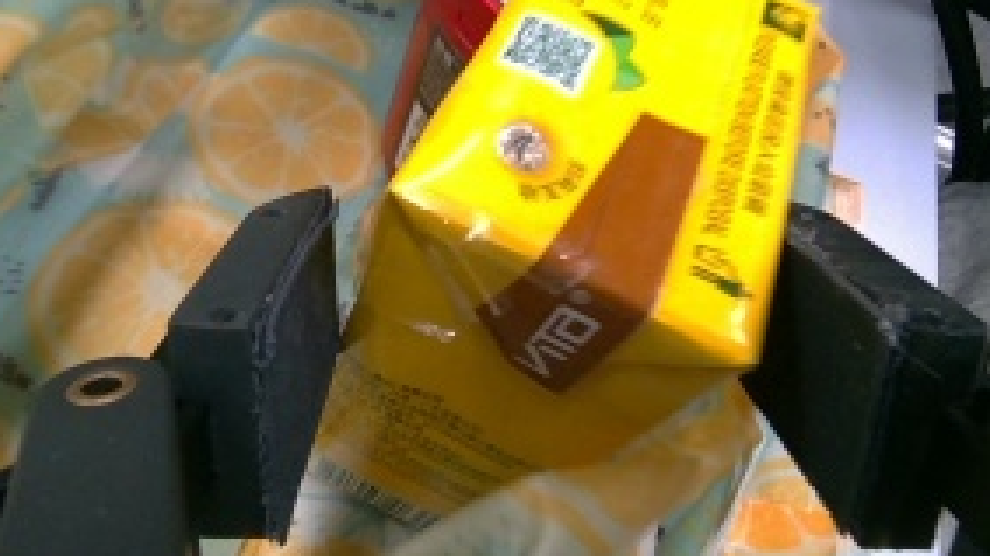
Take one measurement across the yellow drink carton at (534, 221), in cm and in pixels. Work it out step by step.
Physical span ≈ 4.1 cm
Endpoints: (410, 155), (759, 340)
Span in the image = √((759 − 410)² + (340 − 155)²) = 395 px
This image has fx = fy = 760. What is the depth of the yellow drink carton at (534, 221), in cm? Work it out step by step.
Depth = focal length × physical span / span in the image = 760 × 4.1 / 395 = 7.9 cm
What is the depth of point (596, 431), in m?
0.094
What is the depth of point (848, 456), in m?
0.077
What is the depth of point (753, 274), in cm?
8.2
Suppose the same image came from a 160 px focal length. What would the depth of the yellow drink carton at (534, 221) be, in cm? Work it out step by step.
Depth = focal length × physical span / span in the image = 160 × 4.1 / 395 = 1.7 cm
